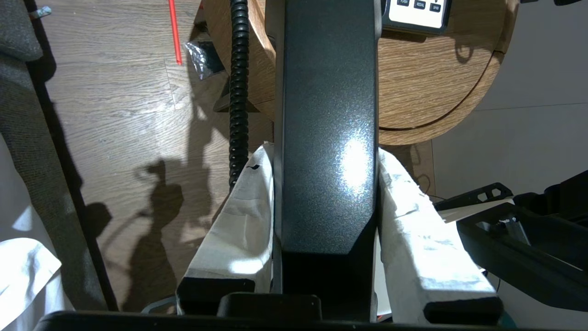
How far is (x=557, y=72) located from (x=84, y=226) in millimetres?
1249

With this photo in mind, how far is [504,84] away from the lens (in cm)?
85.7

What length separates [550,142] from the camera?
2.609ft

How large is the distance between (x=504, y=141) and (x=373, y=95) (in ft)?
3.316

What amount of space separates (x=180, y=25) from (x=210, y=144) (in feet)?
1.060

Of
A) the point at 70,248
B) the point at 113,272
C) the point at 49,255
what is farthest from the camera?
the point at 113,272

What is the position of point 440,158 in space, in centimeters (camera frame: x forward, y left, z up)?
(113.4, -55.8, 4.1)

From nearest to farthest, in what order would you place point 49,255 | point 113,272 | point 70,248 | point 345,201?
point 345,201
point 49,255
point 70,248
point 113,272

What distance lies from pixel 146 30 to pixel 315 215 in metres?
0.849

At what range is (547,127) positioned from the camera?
792mm

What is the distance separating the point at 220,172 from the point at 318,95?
0.806 meters

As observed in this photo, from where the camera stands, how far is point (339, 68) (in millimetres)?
97

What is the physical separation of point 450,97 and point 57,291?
62.7 centimetres

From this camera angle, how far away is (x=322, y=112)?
97mm

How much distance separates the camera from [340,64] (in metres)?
0.097

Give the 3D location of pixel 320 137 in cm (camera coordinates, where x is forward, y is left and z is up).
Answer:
(9.6, -0.8, 1.0)

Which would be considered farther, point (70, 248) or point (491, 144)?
point (491, 144)

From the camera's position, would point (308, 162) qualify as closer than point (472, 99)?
Yes

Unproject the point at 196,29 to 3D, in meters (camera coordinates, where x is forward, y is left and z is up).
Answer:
(0.804, 0.267, 0.381)

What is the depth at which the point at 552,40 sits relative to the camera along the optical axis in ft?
2.397

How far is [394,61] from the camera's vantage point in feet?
1.144

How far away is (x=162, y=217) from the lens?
0.818 meters

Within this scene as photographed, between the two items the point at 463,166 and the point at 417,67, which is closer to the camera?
the point at 417,67
